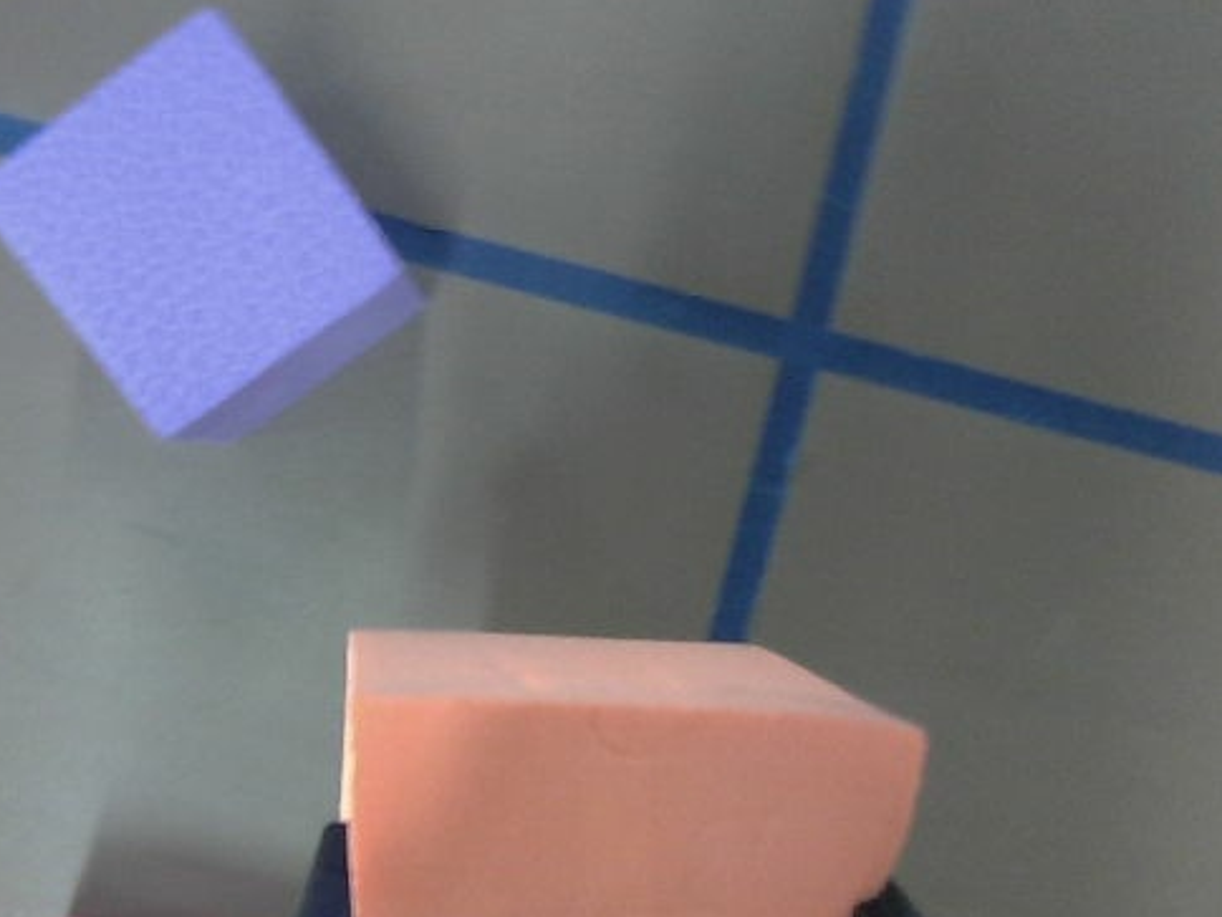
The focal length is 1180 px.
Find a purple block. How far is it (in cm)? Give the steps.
Position in the image: (177, 213)
Edge pixels: (78, 332), (321, 151)
Apparent span = √((321 − 78)² + (332 − 151)²) = 303 px
Actual span ≈ 5.8 cm
Distance = focal length × actual span ÷ apparent span = 1180 × 5.8 ÷ 303 = 22.6 cm
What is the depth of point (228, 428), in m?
0.261
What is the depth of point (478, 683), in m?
0.133
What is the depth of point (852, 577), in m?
0.301
